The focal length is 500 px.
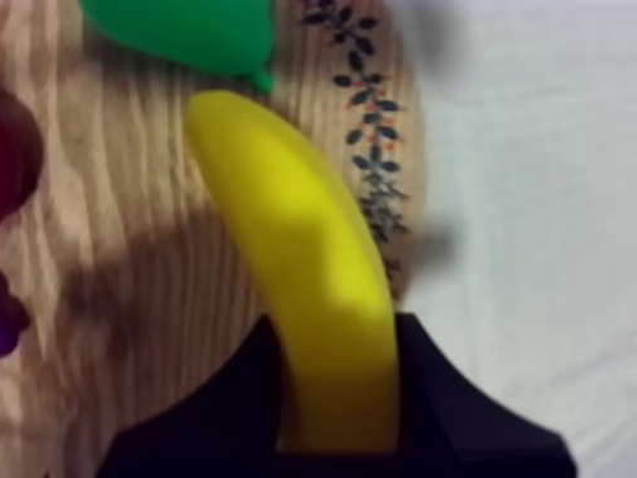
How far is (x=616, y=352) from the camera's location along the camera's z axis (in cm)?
26.6

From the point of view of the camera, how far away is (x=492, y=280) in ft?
0.748

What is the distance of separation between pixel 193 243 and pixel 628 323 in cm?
26.0

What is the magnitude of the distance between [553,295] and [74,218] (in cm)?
23.2

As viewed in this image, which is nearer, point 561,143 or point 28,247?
point 28,247

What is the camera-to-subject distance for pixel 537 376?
0.248m

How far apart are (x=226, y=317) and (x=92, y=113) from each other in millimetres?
95

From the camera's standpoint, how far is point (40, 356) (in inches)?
6.91

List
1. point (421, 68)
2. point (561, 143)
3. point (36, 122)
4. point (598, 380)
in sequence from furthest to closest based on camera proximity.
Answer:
point (598, 380) > point (561, 143) > point (421, 68) > point (36, 122)

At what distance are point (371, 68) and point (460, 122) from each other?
5.3cm

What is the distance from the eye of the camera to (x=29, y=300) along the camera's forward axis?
17.2 cm

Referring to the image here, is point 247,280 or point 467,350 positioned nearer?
point 247,280

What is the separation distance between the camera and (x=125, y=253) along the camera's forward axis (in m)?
0.180

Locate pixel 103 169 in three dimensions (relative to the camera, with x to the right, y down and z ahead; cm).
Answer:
(-8.1, -2.6, 17.3)

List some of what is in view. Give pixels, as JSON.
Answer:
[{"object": "banana", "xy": [295, 254]}]

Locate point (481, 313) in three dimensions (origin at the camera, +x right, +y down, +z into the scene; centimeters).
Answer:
(7.9, 3.6, 23.0)

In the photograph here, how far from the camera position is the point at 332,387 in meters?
0.110

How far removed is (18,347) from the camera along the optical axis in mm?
173
